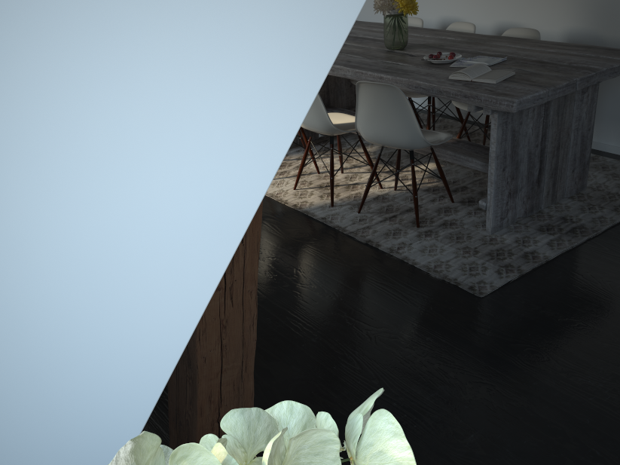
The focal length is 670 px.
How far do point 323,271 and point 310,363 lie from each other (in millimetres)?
733

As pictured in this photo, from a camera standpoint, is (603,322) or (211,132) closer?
(211,132)

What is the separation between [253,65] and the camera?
2.07ft

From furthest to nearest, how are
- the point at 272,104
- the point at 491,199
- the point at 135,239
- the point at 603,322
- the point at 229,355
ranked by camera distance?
1. the point at 491,199
2. the point at 603,322
3. the point at 229,355
4. the point at 272,104
5. the point at 135,239

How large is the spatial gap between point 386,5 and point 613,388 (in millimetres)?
2495

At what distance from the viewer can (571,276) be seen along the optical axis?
121 inches

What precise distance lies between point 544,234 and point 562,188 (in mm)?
456

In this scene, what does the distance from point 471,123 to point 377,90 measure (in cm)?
208

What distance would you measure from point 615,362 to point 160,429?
168 centimetres

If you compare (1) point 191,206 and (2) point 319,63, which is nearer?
(1) point 191,206

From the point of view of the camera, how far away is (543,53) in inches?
145

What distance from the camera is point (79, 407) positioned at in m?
0.63

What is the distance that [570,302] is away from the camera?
289cm

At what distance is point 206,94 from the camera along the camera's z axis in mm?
610

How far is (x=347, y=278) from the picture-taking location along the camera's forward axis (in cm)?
320

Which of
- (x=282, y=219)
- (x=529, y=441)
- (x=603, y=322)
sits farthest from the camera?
(x=282, y=219)

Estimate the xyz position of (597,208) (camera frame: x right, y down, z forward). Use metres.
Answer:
(1.56, -0.13, 3.69)

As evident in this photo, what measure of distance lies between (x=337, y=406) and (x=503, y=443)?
1.88ft

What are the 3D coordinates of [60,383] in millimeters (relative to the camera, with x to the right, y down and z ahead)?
(-231, 140, 610)

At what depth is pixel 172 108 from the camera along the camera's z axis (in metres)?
0.59

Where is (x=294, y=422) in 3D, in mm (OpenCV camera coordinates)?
(-8, 100, 352)

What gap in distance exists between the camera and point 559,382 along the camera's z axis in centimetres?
243

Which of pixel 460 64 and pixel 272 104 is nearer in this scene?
pixel 272 104
